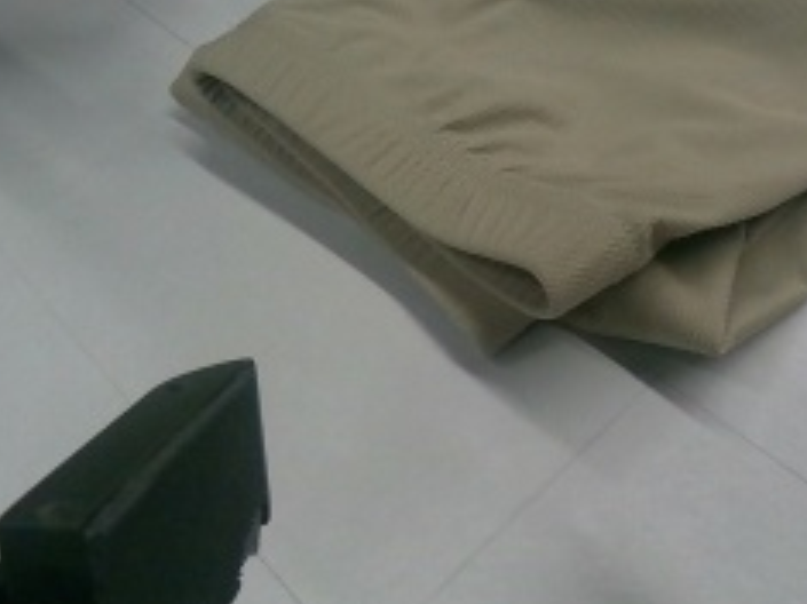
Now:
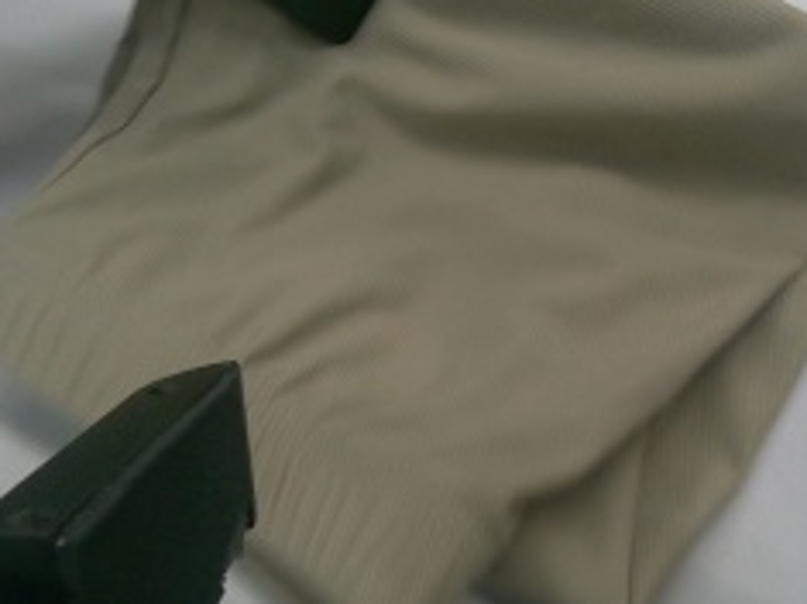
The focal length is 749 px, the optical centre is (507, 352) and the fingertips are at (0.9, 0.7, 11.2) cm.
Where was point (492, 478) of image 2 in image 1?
[635, 217]
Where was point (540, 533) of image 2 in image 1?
[661, 275]
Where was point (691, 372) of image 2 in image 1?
[795, 194]
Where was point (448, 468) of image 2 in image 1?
[602, 205]
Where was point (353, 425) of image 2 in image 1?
[527, 176]
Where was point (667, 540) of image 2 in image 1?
[750, 317]
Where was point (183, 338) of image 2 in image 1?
[398, 102]
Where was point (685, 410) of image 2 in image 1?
[771, 234]
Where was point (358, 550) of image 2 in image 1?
[533, 235]
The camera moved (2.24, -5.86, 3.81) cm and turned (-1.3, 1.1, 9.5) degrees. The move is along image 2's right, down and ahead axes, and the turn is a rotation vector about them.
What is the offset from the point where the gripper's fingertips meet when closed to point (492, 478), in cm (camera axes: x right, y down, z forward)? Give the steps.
Match in image 1: (635, 217)
Lens distortion: small
Without the rotation = (635, 217) rotated by (1.3, -1.1, -9.5) degrees = (595, 182)
Parallax in y = 182 - 478 = -296 px
Pixels from centre = 182 - 352 = -170 px
Depth = (focal length * move down - pixels from centre * move ahead) / parallax = (749 * (-5.86) - (-170) * 3.81) / (-296) = (-4389.14 - (-647.7)) / (-296) = -3741.44 / (-296) = 12.6 cm
Right of the camera = (x - centre x) * depth / focal length = (492 - 507) * 12.6 / 749 = -0.3 cm
Down from the camera = (y - centre y) * depth / focal length = (478 - 352) * 12.6 / 749 = 2.1 cm
Offset = (right, down, depth) - fingertips = (-0.3, 2.1, 12.6) - (0.9, 0.7, 11.2) = (-1.2, 1.4, 1.4) cm
If I closed now, would that point be between the fingertips? no
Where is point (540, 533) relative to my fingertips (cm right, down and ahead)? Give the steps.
Match in image 1: (661, 275)
Lens distortion: small
Without the rotation = (661, 275) rotated by (1.3, -1.1, -9.5) degrees = (630, 235)
Parallax in y = 235 - 533 = -298 px
Pixels from centre = 235 - 352 = -117 px
Depth = (focal length * move down - pixels from centre * move ahead) / parallax = (749 * (-5.86) - (-117) * 3.81) / (-298) = (-4389.14 - (-445.77)) / (-298) = -3943.37 / (-298) = 13.2 cm
Right of the camera = (x - centre x) * depth / focal length = (540 - 507) * 13.2 / 749 = 0.6 cm
Down from the camera = (y - centre y) * depth / focal length = (533 - 352) * 13.2 / 749 = 3.2 cm
Offset = (right, down, depth) - fingertips = (0.6, 3.2, 13.2) - (0.9, 0.7, 11.2) = (-0.3, 2.5, 2.0) cm
If I closed now, would that point be between the fingertips? no
